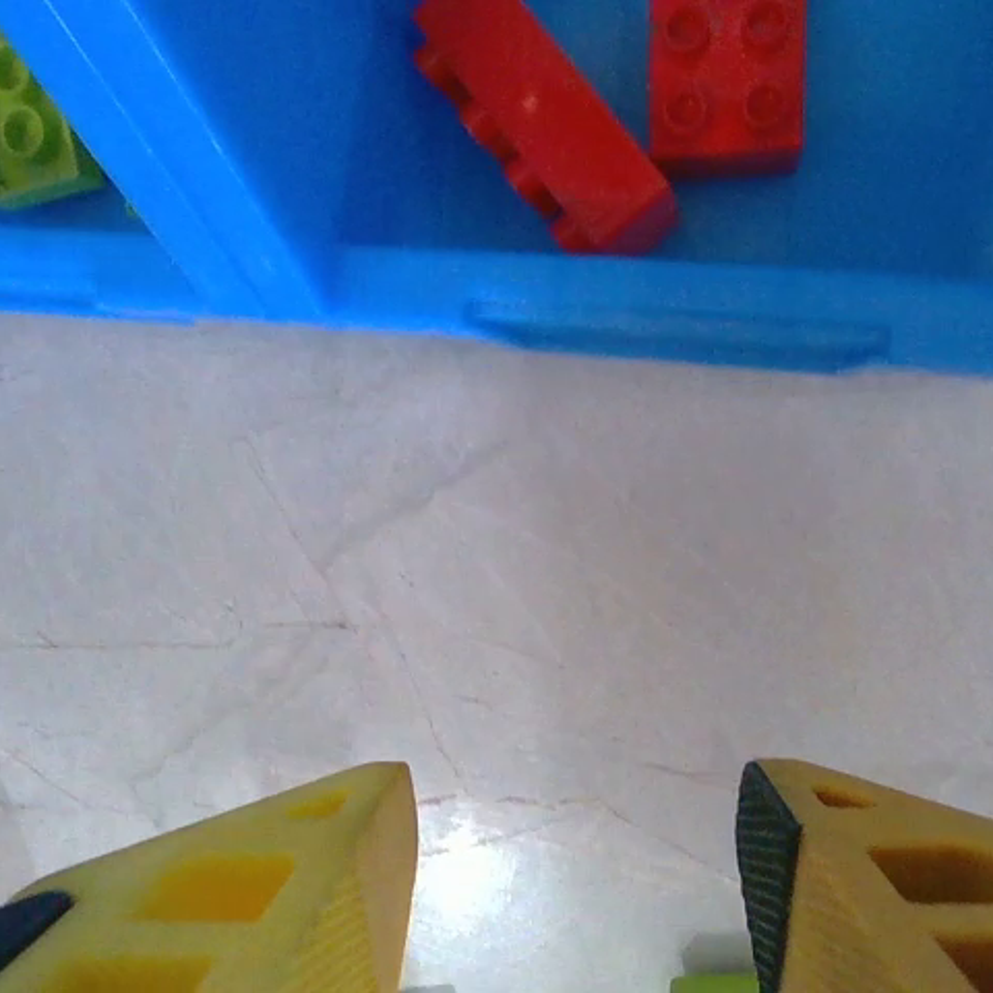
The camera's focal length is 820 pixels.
- Is the gripper going to be short of the red lego at (526, 104) even after moving 63 millimetres in the direction it points? Reply YES or NO.
- YES
- What is the fingertip distance to the lime-green brick at (25, 154)? Measure in millimetres. No need to be exact. Don't use digits.
- Two hundred twenty-two millimetres
- how far left-right is the red lego at (526, 104) relative to the hand
Measure in millimetres. No need to be exact. Don't use digits.
- Left: ten millimetres
- Say whether I should move up or down, in my camera's view, to point at the red lego at (526, 104).
- Up
